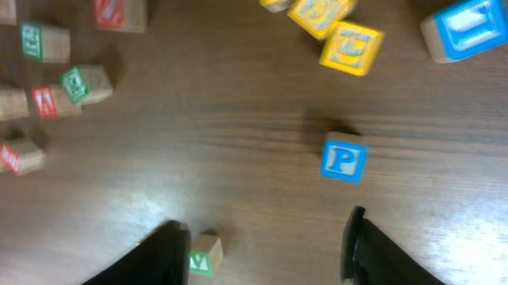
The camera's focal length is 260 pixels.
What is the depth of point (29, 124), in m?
0.349
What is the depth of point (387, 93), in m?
0.203
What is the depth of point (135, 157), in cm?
30.5
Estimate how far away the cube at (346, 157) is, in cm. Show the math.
True span ≈ 3.2 cm
Opposite edges: (323, 152), (365, 161)
Apparent span = √((365 - 323)² + (161 - 152)²) = 43 px
Distance from the camera = focal length × true span / apparent span = 260 × 3.2 / 43 = 19.3 cm
